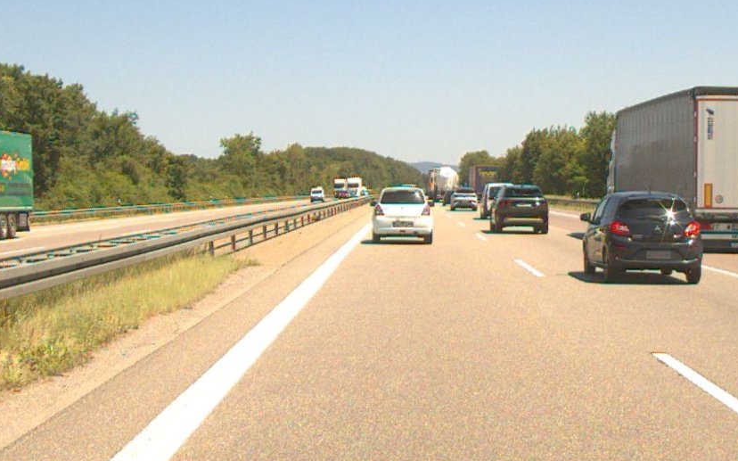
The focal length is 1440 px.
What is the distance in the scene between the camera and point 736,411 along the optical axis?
9.96 meters

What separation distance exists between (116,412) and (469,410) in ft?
7.93

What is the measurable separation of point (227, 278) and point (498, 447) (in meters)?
16.2

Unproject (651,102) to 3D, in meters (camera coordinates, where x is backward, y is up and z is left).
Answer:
(-42.16, 3.59, -8.37)

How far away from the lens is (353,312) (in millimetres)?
17814

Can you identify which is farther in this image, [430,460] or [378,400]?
[378,400]

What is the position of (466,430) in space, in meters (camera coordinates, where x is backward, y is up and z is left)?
(-9.18, -1.21, -0.63)

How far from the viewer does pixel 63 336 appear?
46.2 ft

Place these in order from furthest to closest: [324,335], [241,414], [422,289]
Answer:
1. [422,289]
2. [324,335]
3. [241,414]

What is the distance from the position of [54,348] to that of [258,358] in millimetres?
1779

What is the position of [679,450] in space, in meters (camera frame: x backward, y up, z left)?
(-8.51, -1.24, -1.85)

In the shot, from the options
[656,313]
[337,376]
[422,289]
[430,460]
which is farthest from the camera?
[422,289]

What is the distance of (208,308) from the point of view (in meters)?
18.6

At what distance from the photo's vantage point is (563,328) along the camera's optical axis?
52.1ft

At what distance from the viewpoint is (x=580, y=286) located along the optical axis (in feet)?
75.2

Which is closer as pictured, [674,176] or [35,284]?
[35,284]

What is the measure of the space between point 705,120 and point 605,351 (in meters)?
22.4

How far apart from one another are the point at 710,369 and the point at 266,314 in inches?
262

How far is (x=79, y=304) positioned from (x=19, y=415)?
22.6 feet

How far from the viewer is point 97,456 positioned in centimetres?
835

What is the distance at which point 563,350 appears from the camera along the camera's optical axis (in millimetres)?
13733

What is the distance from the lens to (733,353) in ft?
44.7

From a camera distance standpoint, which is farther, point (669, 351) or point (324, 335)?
point (324, 335)
